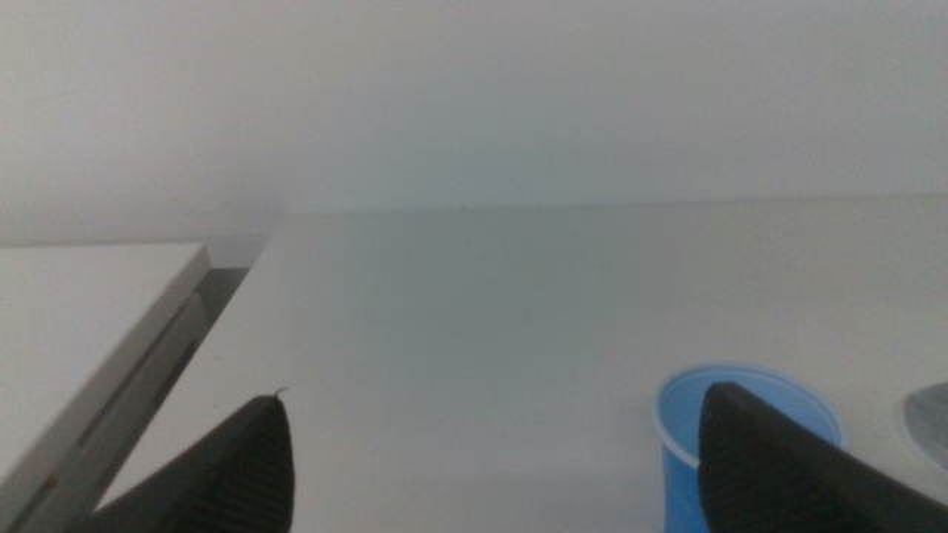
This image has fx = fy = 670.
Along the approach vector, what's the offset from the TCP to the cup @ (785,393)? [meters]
0.146 m
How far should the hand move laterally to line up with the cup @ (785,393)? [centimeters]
right 12.9 cm
